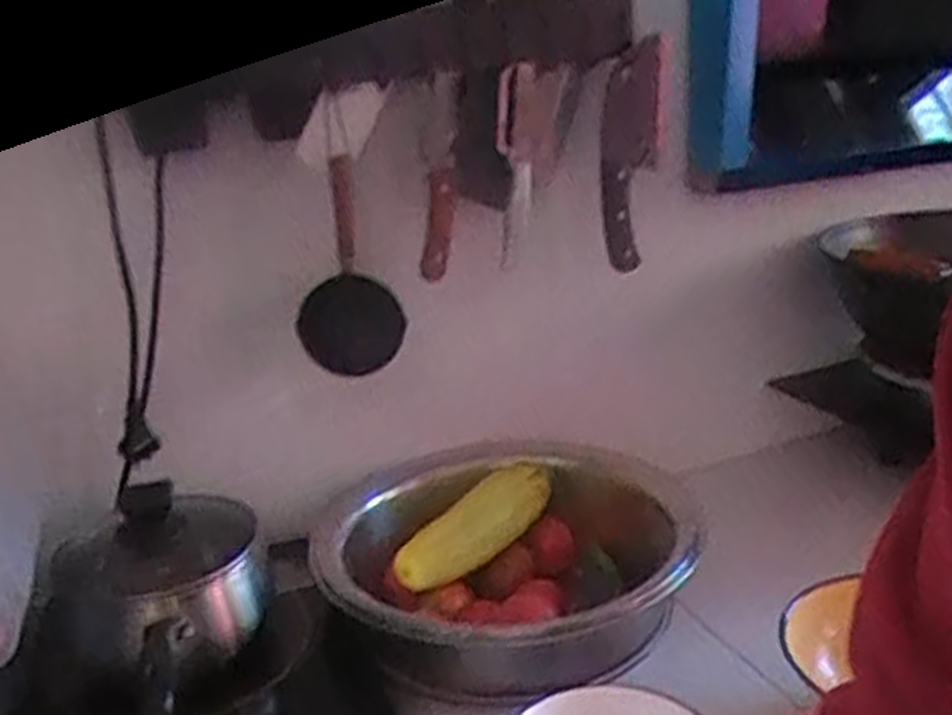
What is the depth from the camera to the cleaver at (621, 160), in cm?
94.2
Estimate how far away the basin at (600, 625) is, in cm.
90.2
